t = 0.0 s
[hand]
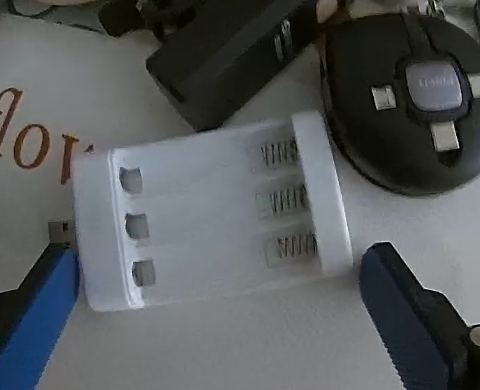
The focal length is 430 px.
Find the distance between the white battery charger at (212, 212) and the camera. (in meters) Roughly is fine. 0.12
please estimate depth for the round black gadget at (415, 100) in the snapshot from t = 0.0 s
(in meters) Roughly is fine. 0.10
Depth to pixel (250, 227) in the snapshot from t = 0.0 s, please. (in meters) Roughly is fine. 0.12
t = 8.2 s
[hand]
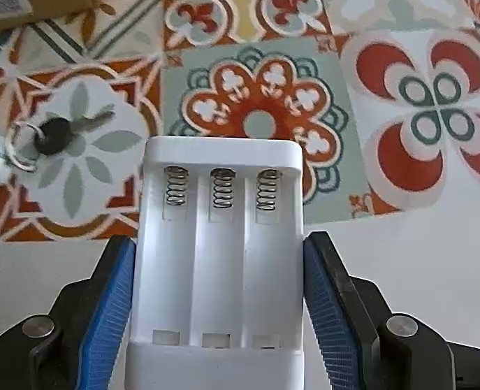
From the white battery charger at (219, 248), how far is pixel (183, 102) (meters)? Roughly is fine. 0.11
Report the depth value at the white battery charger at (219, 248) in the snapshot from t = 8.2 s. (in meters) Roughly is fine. 0.12
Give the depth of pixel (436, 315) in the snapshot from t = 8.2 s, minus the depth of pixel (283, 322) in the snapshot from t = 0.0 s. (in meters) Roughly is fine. 0.05
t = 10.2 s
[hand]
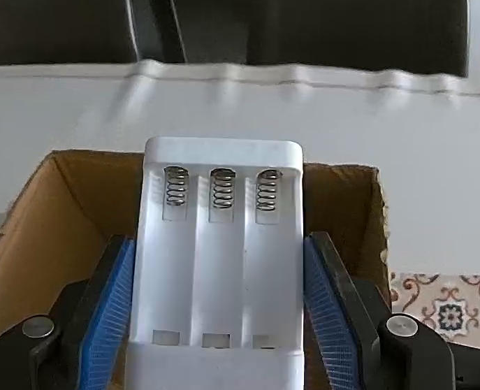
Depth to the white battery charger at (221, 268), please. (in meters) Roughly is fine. 0.12
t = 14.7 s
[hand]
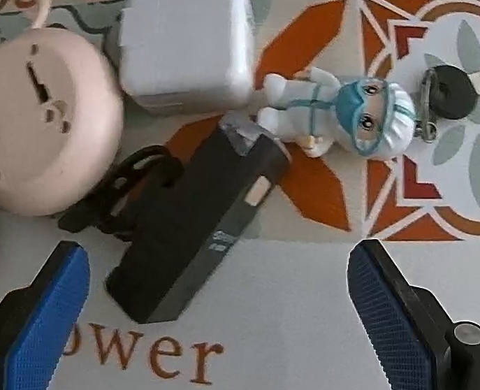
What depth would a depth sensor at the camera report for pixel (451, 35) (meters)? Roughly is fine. 0.15
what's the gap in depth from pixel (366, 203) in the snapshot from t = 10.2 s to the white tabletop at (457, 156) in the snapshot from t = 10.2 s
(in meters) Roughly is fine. 0.17
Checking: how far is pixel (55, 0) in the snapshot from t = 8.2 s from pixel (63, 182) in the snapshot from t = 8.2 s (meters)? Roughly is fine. 0.11
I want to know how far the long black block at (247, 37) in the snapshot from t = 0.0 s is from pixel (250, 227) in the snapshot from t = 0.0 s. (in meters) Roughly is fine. 0.05
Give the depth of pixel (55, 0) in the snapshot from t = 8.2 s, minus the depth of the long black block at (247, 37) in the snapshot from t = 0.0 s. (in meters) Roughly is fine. 0.10
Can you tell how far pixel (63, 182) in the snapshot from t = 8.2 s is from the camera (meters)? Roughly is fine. 0.20
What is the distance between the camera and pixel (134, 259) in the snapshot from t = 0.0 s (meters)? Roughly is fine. 0.12
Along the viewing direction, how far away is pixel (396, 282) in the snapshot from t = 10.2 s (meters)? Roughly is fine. 0.36
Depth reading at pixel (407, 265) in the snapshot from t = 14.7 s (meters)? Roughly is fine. 0.14
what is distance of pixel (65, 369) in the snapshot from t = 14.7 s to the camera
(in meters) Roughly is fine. 0.16
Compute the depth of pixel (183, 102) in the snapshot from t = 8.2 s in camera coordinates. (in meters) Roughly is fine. 0.21
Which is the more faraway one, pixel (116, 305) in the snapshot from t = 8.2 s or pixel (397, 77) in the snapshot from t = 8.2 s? pixel (397, 77) in the snapshot from t = 8.2 s
